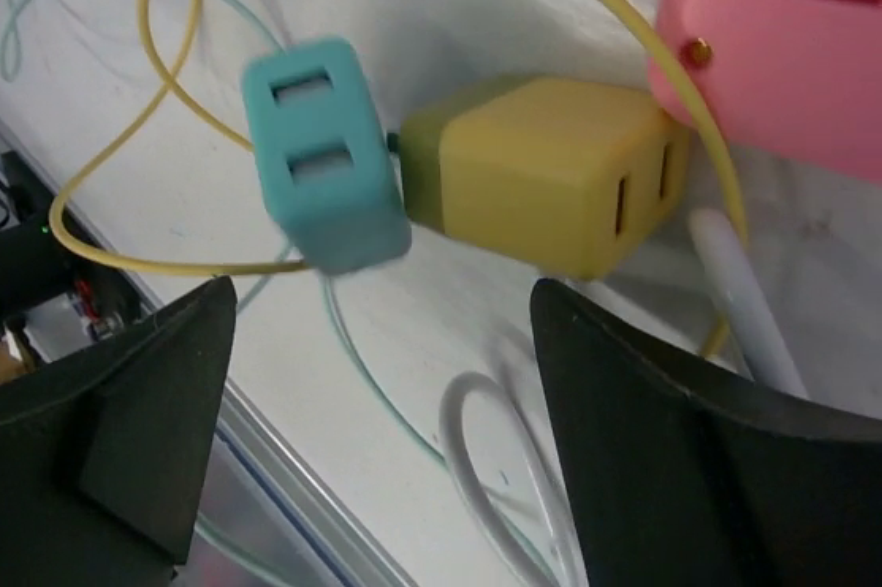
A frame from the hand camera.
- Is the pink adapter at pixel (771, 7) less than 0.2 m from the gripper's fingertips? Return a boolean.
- True
